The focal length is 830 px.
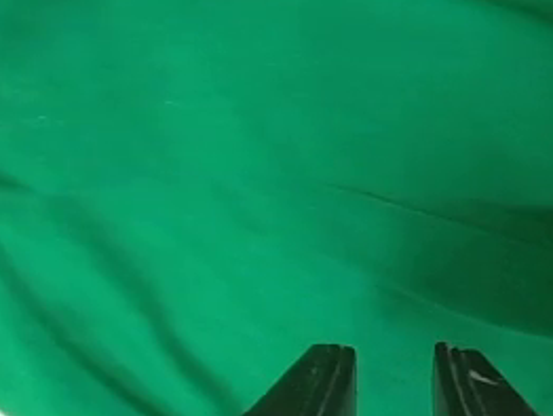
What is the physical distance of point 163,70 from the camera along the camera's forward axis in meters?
0.15

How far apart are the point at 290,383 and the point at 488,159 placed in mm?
56

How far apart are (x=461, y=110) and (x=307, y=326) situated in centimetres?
6.1

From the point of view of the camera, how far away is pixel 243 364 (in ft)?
0.61

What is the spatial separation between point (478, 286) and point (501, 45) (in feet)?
0.16

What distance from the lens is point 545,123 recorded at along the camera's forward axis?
0.14 metres

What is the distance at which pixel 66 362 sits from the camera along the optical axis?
19.7 centimetres

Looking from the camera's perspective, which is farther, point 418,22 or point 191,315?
point 191,315

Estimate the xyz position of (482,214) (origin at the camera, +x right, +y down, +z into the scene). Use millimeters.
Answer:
(39, 1, 153)

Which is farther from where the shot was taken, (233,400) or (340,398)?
(233,400)

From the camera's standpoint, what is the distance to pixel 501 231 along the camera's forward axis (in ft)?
0.51

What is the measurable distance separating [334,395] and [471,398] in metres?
0.02

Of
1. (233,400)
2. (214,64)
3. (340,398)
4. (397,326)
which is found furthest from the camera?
(233,400)

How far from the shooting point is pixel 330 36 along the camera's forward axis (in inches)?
5.45

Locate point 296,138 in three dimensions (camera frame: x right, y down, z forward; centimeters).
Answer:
(0.4, -1.2, 15.1)

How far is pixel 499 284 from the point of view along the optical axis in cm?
15.8

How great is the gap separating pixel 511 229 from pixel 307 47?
52 millimetres

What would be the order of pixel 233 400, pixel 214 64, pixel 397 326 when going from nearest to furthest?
pixel 214 64, pixel 397 326, pixel 233 400

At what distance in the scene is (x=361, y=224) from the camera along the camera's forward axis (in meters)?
0.16

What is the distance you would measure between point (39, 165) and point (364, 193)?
0.06 metres

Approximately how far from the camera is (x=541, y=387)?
171 mm

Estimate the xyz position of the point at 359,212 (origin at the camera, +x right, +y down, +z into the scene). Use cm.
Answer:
(1.6, 0.1, 15.8)

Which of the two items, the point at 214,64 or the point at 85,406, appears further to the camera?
the point at 85,406
